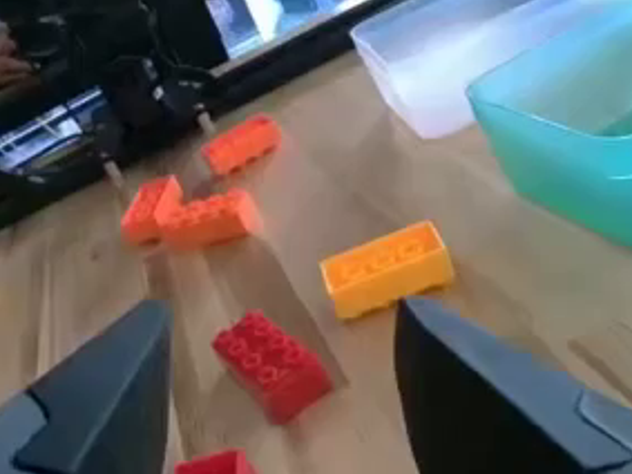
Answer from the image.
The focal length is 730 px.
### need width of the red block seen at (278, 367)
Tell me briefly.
For the red block seen at (278, 367), the width is 3.2 cm.

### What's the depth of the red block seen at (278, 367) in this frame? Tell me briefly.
From the lens, the red block seen at (278, 367) is about 34.7 cm away.

